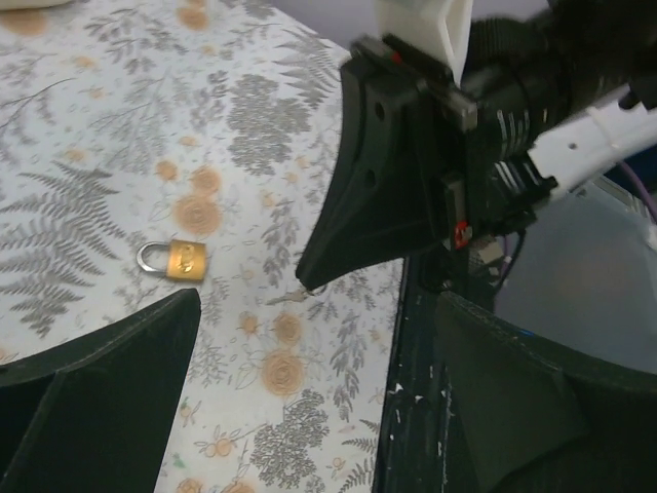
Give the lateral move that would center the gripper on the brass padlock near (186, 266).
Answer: Left 11.9 cm.
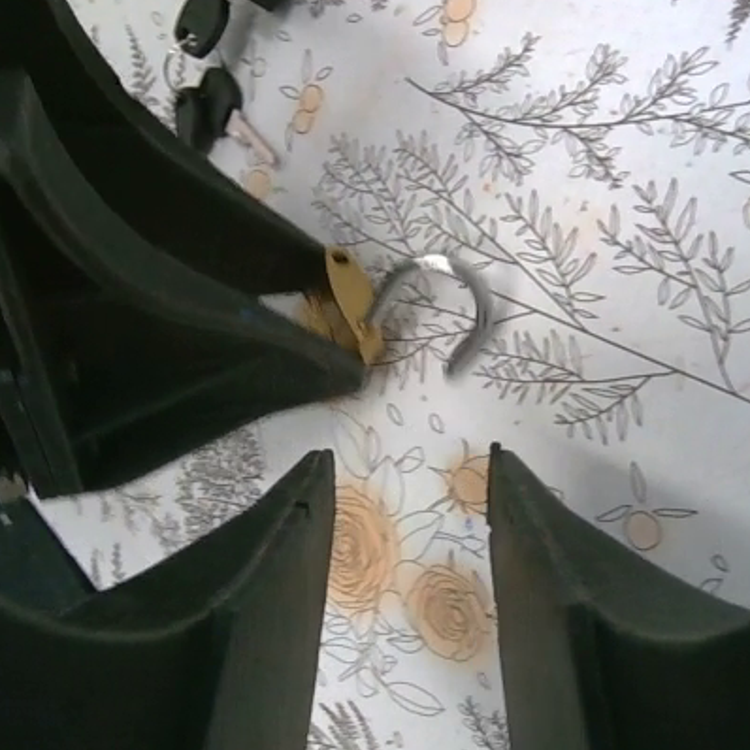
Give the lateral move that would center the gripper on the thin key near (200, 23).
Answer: Left 7.4 cm.
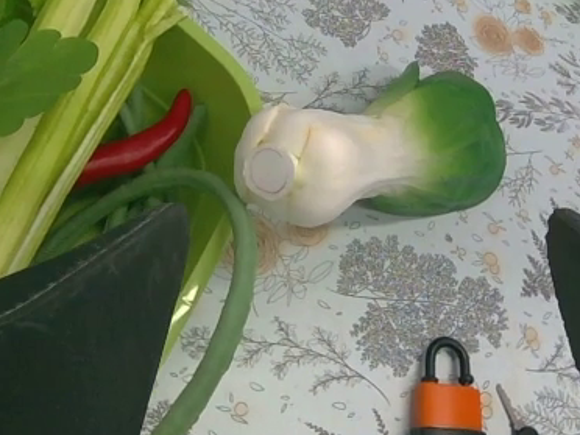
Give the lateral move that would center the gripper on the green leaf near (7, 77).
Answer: Left 14.6 cm.
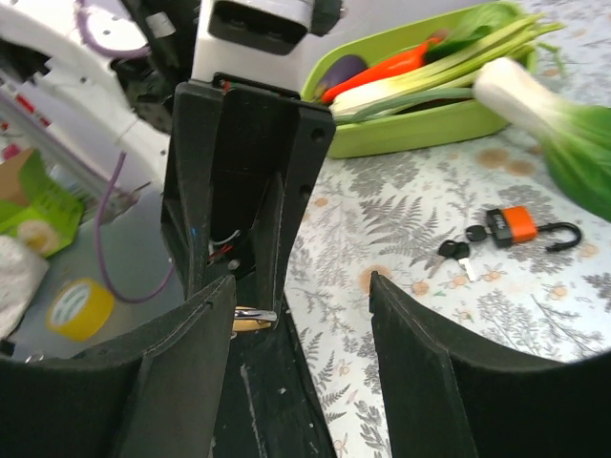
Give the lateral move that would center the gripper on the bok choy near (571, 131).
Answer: Right 27.9 cm.
